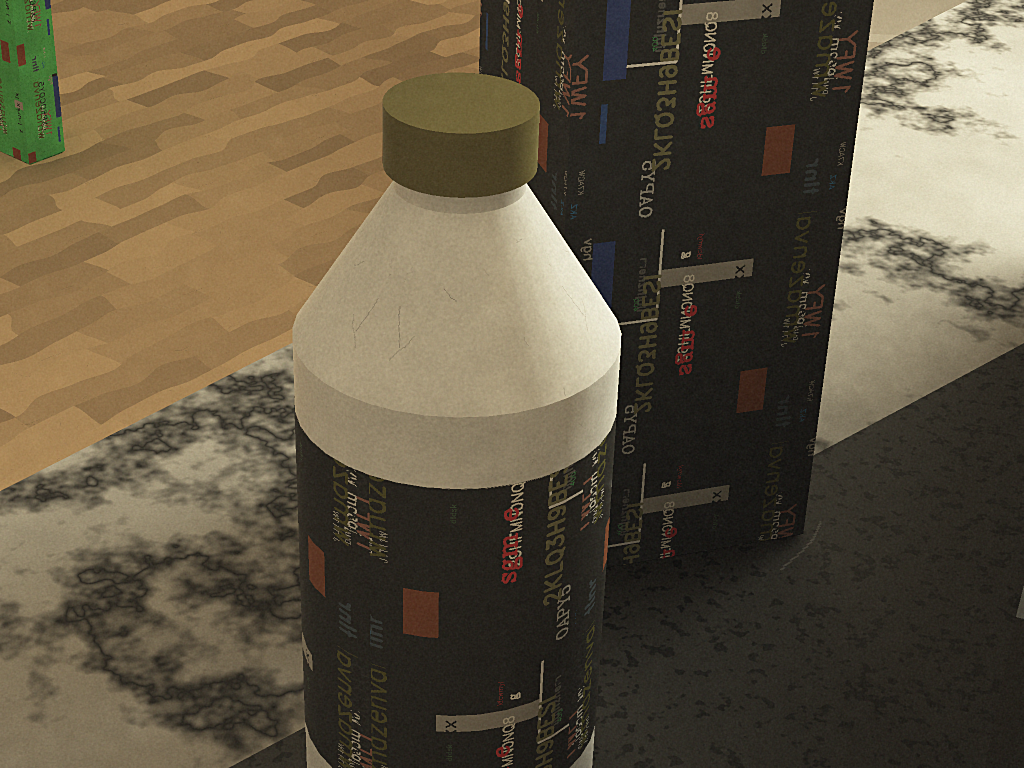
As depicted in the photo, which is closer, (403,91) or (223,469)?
(403,91)

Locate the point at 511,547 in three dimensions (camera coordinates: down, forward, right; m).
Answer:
(0.032, 0.377, 0.000)

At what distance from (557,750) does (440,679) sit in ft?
0.127

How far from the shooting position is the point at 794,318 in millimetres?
488

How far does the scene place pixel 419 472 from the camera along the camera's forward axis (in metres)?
0.366

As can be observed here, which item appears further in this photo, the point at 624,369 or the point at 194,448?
the point at 194,448

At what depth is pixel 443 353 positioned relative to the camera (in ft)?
1.179

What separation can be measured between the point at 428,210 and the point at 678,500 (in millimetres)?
170

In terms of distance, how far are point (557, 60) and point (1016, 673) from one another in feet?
0.639

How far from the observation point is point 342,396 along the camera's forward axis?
1.200 ft

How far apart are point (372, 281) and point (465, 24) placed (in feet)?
9.291

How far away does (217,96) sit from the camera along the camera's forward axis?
2.844 metres

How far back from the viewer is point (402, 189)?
364mm

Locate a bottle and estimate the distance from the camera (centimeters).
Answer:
[454,456], 36.4 centimeters

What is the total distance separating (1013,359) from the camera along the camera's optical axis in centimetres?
61.5

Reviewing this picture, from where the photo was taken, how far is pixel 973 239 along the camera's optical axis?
691 mm

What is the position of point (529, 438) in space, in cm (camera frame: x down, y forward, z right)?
(1.0, 36.6, 0.3)

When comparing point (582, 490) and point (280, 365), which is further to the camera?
point (280, 365)
